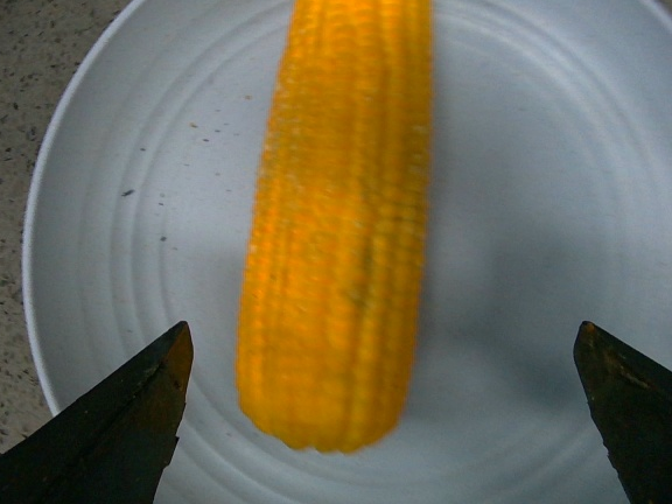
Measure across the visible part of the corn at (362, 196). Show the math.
Real size: about 4.7 cm
Edges: (257, 185), (426, 203)
Size in pixels = sqrt((426 - 257)^2 + (203 - 185)^2) = 170 px
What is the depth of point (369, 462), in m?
0.15
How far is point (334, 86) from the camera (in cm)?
12.3
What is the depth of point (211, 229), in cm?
16.3
